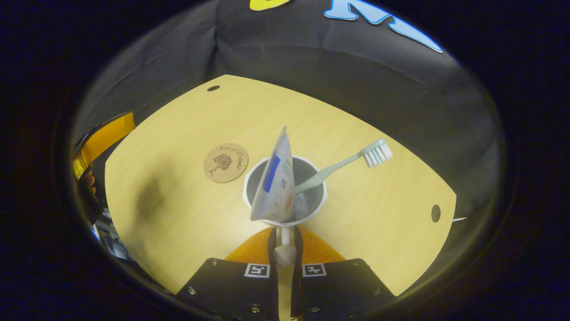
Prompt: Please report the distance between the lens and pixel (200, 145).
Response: Depth: 0.300 metres.

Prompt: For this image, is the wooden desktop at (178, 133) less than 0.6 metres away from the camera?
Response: Yes.

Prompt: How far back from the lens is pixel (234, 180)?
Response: Approximately 0.252 metres.

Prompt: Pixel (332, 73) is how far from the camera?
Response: That's 0.335 metres.

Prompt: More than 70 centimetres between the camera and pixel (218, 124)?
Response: No.

